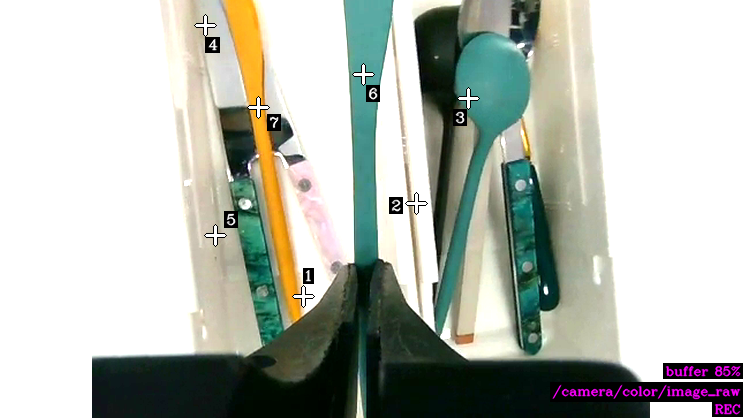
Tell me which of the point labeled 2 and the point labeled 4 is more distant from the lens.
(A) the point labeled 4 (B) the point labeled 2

A

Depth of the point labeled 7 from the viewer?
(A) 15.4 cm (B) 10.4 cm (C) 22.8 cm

C

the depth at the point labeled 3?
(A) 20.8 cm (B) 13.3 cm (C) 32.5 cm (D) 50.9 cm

A

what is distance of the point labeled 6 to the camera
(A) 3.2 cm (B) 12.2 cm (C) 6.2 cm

B

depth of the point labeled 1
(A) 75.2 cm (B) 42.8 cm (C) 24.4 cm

C

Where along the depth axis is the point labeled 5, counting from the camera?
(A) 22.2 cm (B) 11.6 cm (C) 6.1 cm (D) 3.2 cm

A

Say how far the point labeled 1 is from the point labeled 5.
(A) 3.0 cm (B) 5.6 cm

B

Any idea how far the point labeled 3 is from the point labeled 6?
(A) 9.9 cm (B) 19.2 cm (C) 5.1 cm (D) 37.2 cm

A

